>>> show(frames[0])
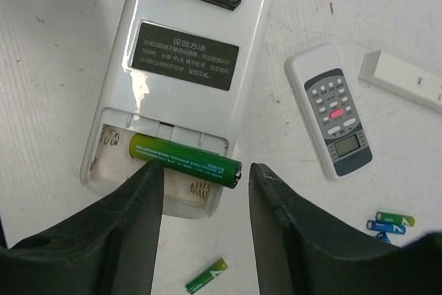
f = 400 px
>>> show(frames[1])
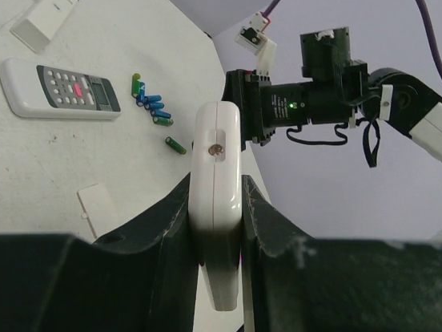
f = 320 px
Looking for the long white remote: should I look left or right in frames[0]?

right

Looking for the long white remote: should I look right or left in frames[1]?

left

